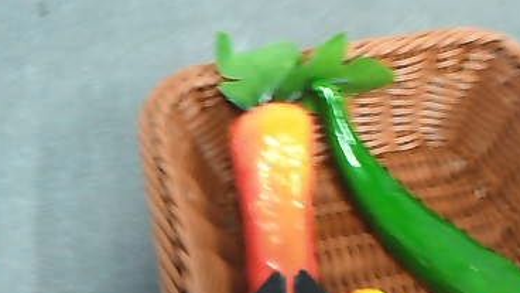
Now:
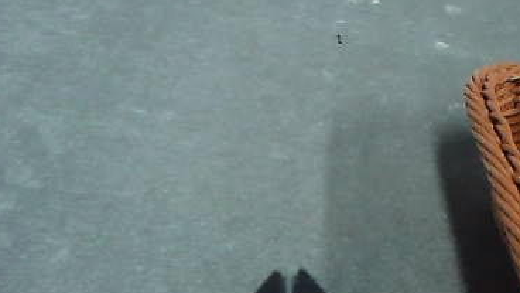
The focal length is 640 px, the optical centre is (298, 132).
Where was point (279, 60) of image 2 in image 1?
out of view
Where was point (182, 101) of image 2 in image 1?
out of view
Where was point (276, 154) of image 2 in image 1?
out of view
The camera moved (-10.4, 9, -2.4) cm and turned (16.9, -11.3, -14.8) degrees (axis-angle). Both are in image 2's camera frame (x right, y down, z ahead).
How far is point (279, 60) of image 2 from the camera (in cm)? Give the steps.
Same point in image 1: out of view, so can't triangulate
Estimated depth ≈ 44.7 cm
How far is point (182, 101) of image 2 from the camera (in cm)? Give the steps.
Same point in image 1: out of view, so can't triangulate
Estimated depth ≈ 39.0 cm
